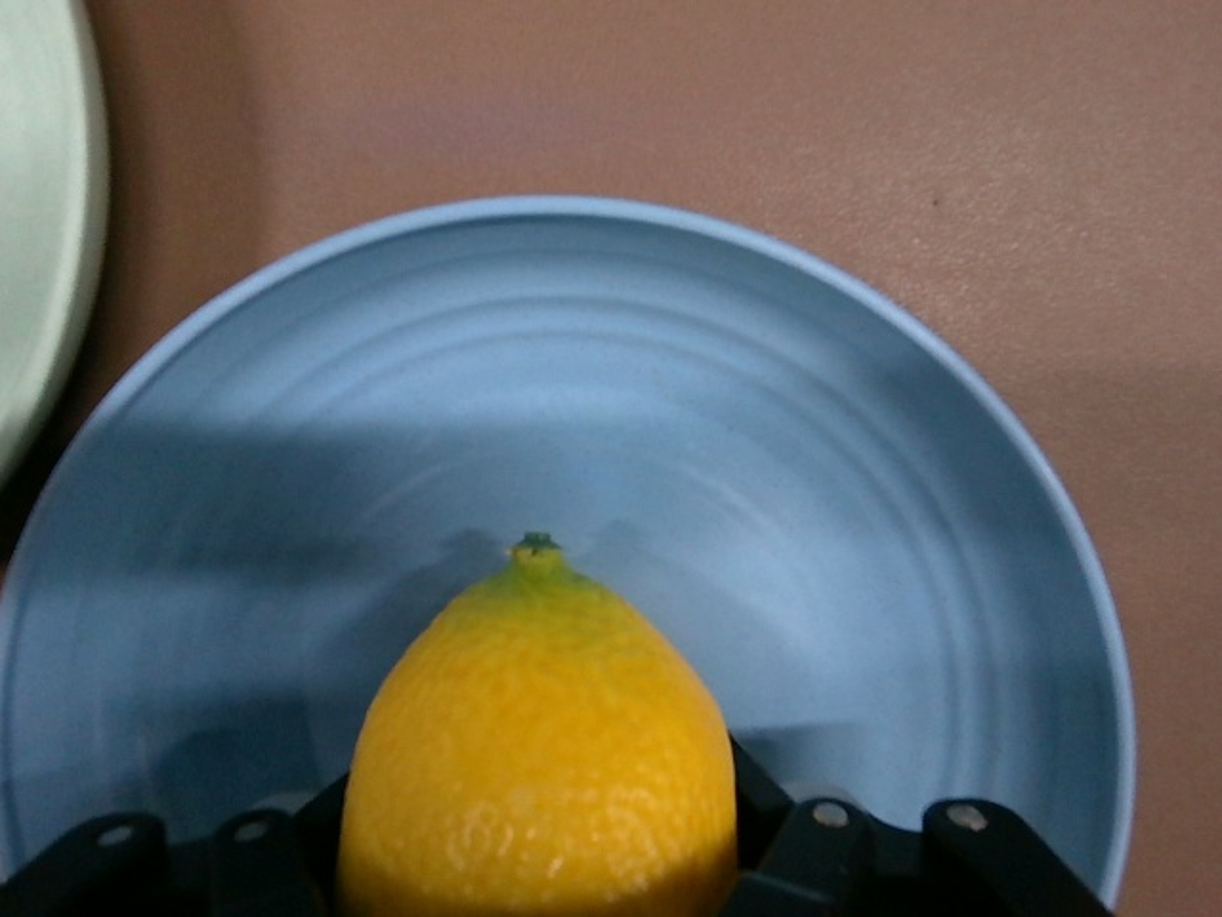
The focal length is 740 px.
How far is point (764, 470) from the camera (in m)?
0.14
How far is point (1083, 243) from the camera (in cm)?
14.1
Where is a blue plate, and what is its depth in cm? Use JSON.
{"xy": [573, 383], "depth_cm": 13.5}
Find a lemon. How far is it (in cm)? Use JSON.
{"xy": [545, 765], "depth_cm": 9.1}
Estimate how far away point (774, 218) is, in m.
0.14
